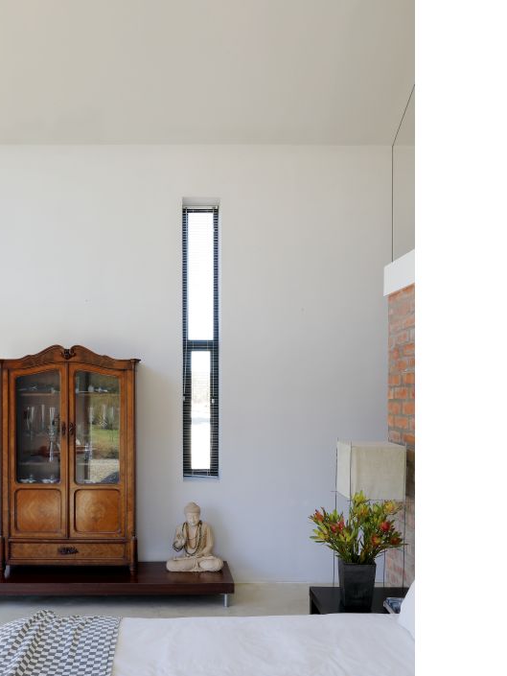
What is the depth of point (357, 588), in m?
3.131
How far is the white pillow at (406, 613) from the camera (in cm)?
257.8
